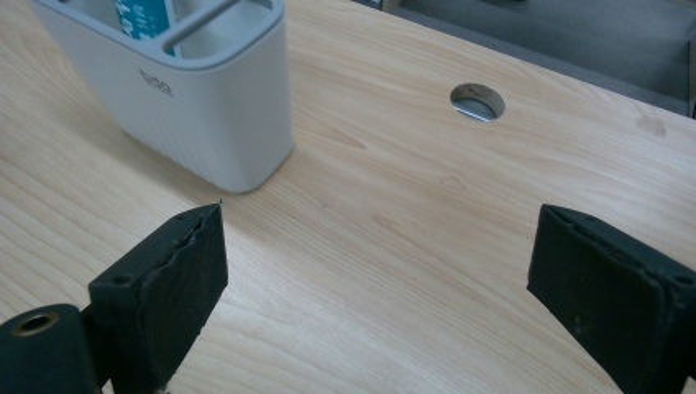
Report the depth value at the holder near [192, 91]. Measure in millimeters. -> 173 mm
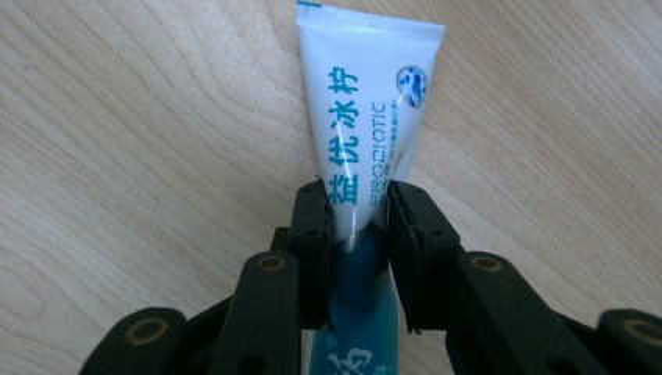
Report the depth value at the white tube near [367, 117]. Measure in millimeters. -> 85 mm
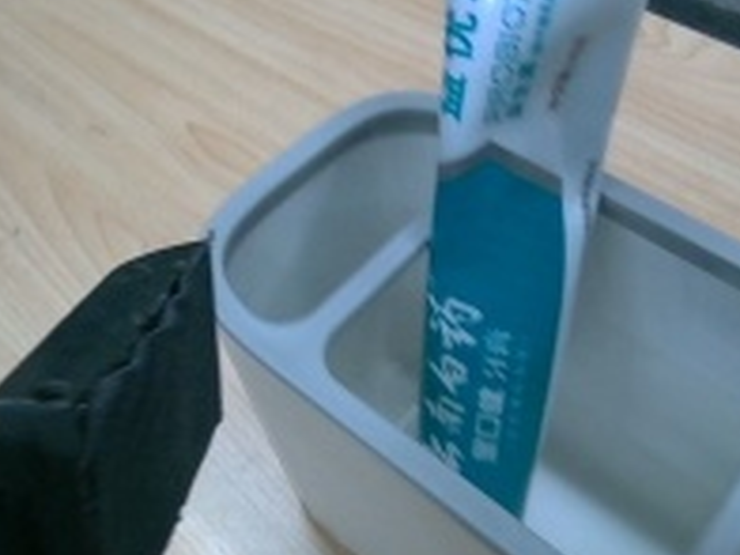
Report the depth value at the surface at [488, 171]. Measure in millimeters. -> 148 mm
